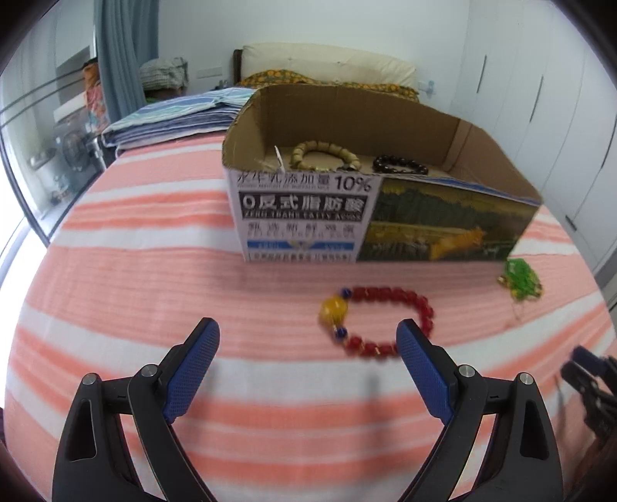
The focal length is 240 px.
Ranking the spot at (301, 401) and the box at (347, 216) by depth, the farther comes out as the box at (347, 216).
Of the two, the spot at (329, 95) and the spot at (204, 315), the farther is the spot at (329, 95).
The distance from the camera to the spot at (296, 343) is 5.5 in.
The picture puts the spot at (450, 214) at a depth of 5.7 in.
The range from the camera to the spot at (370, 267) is 7.1 in.
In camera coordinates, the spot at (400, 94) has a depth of 67.7 in.
